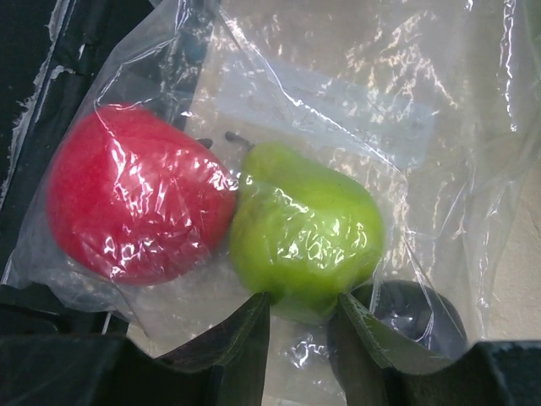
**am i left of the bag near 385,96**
yes

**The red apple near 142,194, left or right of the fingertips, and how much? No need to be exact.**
6 cm to the left

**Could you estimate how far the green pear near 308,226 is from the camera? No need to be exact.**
14 cm

